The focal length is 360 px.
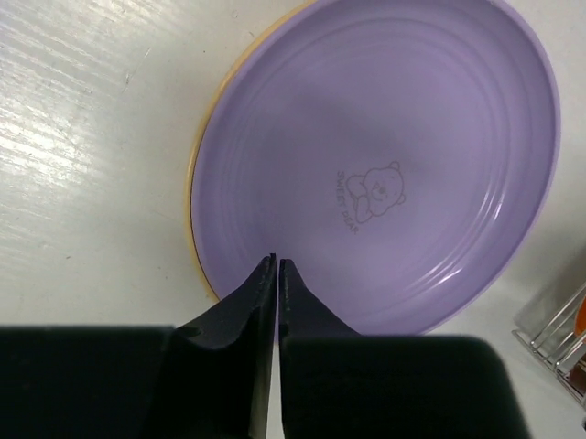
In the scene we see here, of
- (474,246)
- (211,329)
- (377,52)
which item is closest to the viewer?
(211,329)

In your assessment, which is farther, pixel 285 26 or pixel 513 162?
pixel 513 162

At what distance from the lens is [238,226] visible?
0.598ft

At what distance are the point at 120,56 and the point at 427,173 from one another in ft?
0.55

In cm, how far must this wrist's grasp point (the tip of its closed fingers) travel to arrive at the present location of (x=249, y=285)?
4.2

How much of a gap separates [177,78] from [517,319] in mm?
346

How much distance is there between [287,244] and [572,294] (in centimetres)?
31.3

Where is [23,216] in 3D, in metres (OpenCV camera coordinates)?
(-0.119, -0.002, 0.157)

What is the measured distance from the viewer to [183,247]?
18.9cm

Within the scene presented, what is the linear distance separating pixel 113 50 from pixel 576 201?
0.34m

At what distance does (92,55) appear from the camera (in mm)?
143

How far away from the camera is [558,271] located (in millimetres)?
317

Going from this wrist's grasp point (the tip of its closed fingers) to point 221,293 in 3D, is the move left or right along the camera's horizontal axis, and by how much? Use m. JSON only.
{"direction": "left", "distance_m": 0.031}

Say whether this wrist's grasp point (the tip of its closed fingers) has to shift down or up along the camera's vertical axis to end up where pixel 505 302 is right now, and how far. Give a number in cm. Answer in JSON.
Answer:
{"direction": "down", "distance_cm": 5.2}

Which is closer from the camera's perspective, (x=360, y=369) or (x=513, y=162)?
(x=360, y=369)

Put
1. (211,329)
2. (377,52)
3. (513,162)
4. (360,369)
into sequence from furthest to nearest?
(513,162) > (377,52) > (211,329) > (360,369)

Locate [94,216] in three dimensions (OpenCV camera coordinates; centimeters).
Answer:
(-9.2, -0.3, 16.7)

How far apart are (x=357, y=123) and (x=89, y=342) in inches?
6.75

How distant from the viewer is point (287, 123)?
17.3cm

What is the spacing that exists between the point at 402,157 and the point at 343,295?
8.9cm

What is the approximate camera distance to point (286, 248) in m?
0.20

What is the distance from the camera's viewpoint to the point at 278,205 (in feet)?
0.61

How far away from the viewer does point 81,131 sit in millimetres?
152

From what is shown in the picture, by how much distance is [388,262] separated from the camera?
222mm

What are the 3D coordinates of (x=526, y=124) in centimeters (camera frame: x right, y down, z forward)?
(13.1, -5.4, 19.8)

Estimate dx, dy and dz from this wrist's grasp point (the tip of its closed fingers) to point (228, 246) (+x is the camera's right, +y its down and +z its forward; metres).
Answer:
(-0.026, -0.005, 0.033)

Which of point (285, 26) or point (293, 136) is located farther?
point (293, 136)
